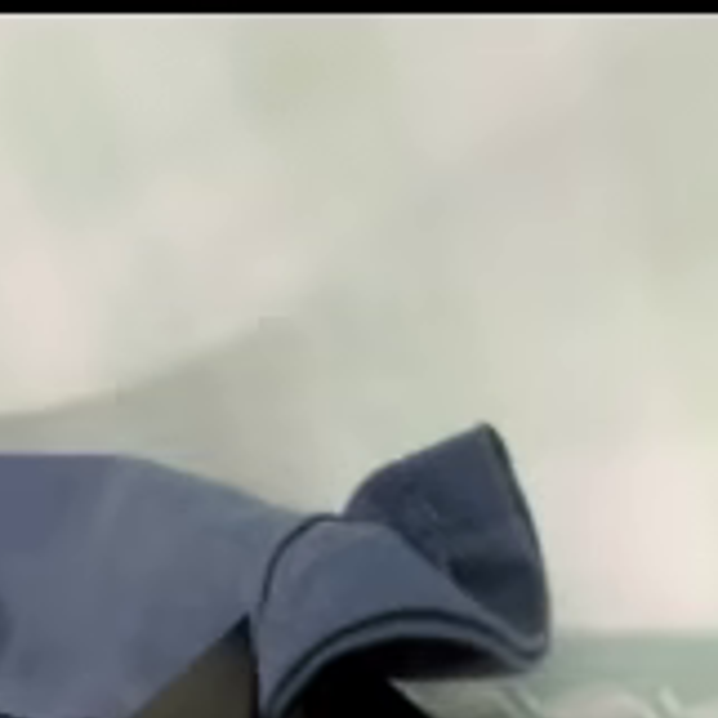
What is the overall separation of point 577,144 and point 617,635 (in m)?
0.12

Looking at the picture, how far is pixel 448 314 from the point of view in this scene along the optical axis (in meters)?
0.24

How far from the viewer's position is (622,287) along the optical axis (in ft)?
0.73

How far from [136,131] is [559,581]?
15.9 cm

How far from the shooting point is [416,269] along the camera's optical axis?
0.24 m

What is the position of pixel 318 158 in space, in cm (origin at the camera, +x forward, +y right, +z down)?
(24.4, -1.0, -4.7)

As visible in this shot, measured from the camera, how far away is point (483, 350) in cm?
24.3

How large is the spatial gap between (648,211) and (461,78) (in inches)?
1.85

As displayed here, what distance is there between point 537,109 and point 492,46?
0.050 feet

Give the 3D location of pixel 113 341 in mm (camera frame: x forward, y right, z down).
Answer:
(302, -73, -6)

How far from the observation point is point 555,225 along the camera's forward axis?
22.4cm

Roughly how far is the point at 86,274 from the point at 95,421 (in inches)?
1.93

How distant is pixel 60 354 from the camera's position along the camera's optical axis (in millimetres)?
315

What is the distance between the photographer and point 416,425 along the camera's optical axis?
0.849 feet

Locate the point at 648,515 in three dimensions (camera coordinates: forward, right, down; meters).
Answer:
(0.236, 0.065, 0.036)

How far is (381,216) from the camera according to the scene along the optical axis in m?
0.24

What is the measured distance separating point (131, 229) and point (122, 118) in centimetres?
3.0

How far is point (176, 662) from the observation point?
24.3 centimetres
